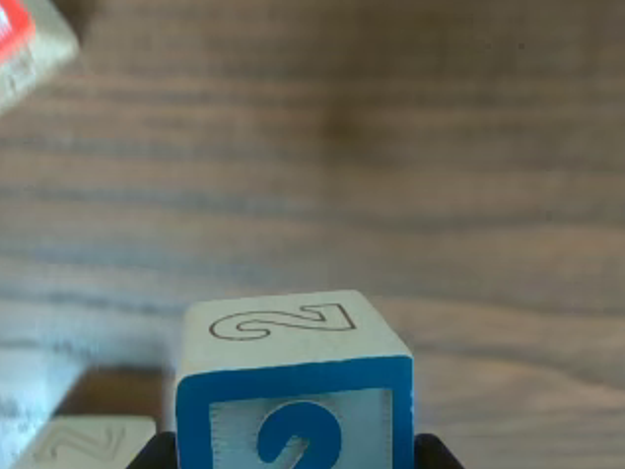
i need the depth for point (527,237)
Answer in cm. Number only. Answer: 17.0
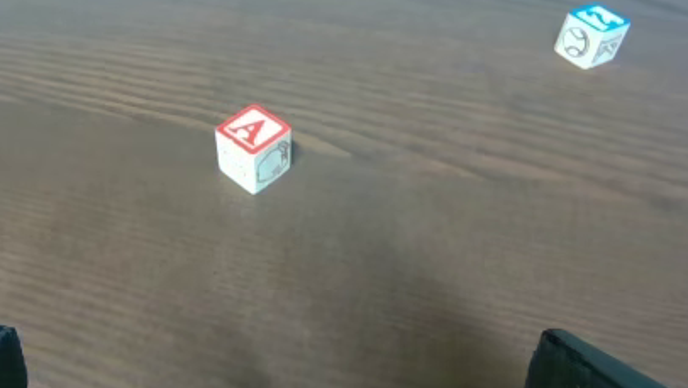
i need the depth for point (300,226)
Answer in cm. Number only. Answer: 28.4
